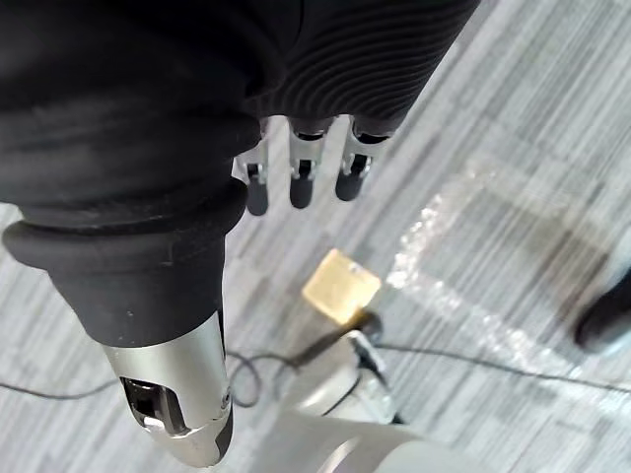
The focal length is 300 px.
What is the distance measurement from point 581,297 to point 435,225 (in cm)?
28.3

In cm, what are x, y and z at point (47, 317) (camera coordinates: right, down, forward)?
(-62.9, 16.9, 71.7)

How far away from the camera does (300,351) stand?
60.4cm

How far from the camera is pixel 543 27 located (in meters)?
0.572

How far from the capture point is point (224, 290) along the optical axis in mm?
646

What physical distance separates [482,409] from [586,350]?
209 mm

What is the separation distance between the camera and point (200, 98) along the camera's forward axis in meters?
0.039

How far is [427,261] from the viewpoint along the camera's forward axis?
57.4cm

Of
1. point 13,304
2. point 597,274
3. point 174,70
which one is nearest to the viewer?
point 174,70

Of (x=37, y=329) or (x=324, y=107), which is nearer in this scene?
(x=324, y=107)

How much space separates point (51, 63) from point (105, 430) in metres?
0.876

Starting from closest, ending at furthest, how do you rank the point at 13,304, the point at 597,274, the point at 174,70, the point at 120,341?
the point at 174,70, the point at 120,341, the point at 597,274, the point at 13,304

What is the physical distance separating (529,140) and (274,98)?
26.49 inches

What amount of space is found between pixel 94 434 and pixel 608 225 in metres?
1.136

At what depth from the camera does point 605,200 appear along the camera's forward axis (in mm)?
532

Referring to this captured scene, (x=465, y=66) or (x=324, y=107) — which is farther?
(x=465, y=66)

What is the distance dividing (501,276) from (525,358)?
0.502 ft

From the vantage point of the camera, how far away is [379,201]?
599 millimetres

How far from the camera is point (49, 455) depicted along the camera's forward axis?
0.687 meters

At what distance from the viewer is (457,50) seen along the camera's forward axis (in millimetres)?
598

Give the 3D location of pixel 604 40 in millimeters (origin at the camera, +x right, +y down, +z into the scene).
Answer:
(574, -400, 550)

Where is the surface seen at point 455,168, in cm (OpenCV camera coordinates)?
(28.9, -15.6, 57.9)

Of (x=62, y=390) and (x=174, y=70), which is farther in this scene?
(x=62, y=390)
